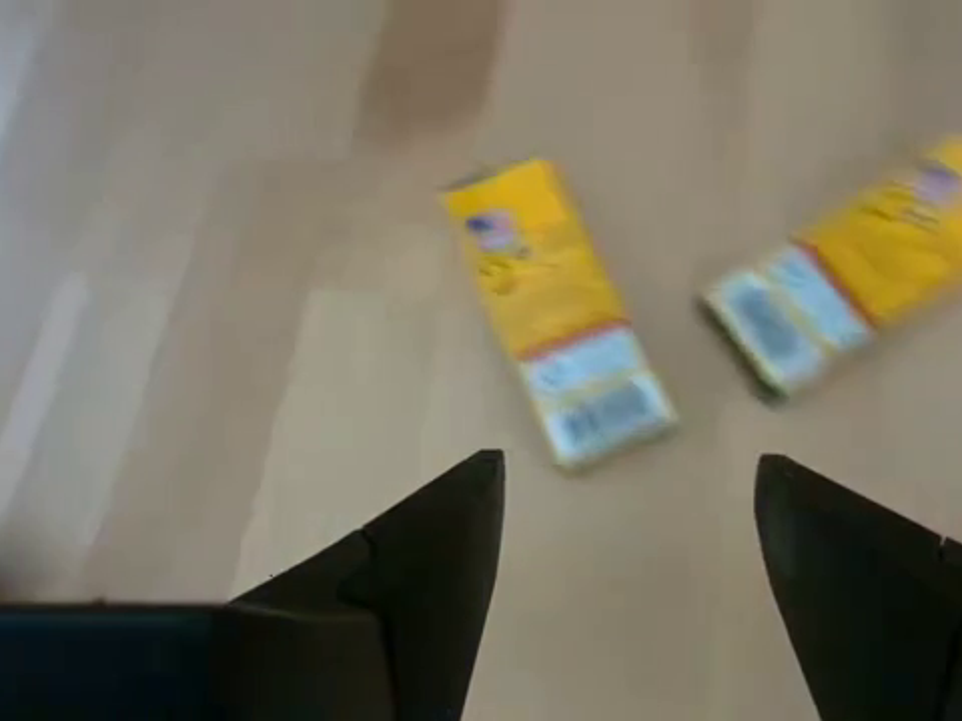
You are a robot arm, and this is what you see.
(1) The yellow packet located at x=550, y=299: how wide (cm)? Roughly is fine.
Solution: 4 centimeters
(2) Tell me the distance from the camera to the yellow packet located at x=550, y=299. Use cm. Roughly is fine.
Solution: 20 centimeters
